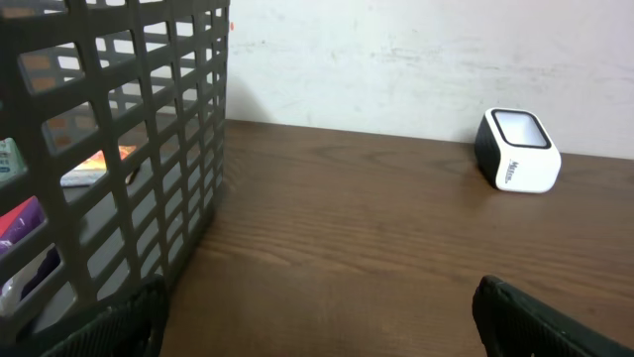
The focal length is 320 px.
* **lens-to-scanner near column 516, row 150 distance:** 44.2 cm
* **the point at column 324, row 241 z distance from camera:** 35.0 cm
* **the point at column 540, row 160-the point at column 311, row 37 closer to camera:** the point at column 540, row 160
* **the point at column 261, row 64 depth from viewpoint:** 55.6 cm
* **the point at column 358, row 169 z distance from camera:** 48.7 cm
* **the point at column 311, row 37 → the point at column 324, row 241 length:** 35.0 cm
* **lens-to-point at column 279, row 337 distance:** 25.4 cm
* **depth to the point at column 248, row 295:** 28.5 cm
